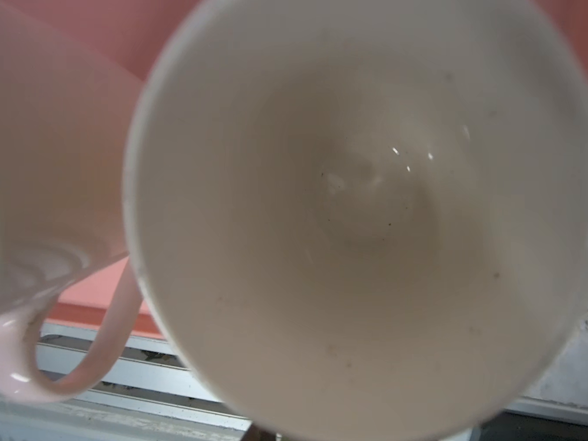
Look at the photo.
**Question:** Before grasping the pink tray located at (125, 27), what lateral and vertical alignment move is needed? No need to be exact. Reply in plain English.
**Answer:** The end effector points straight at the pink tray after shifting 0.10 m to the left and 0.12 m up.

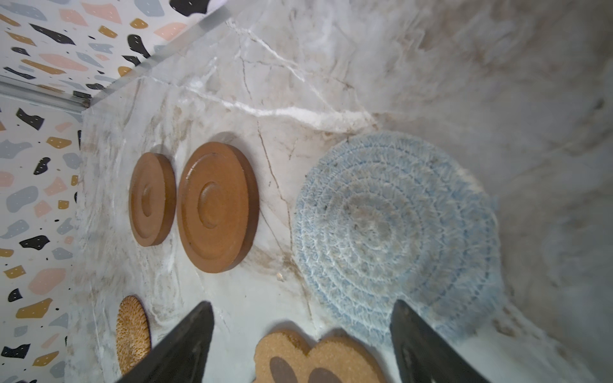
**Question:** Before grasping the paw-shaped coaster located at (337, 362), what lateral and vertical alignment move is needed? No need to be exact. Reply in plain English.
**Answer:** The end effector points straight at the paw-shaped coaster located at (337, 362) after shifting 0.02 m to the right and 0.05 m down.

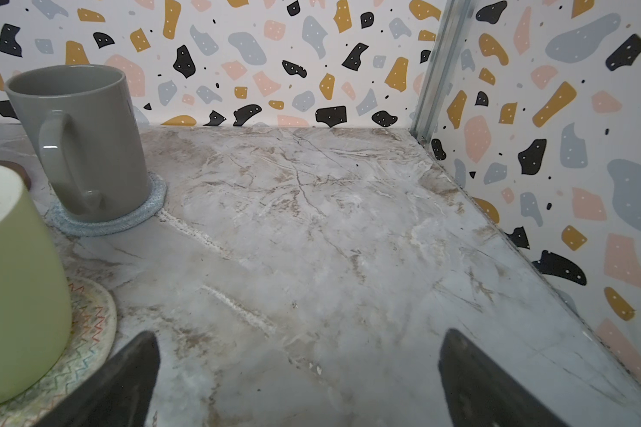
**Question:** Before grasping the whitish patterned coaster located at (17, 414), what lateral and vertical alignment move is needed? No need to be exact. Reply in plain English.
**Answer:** The end effector points straight at the whitish patterned coaster located at (17, 414) after shifting 0.16 m to the left and 0.09 m down.

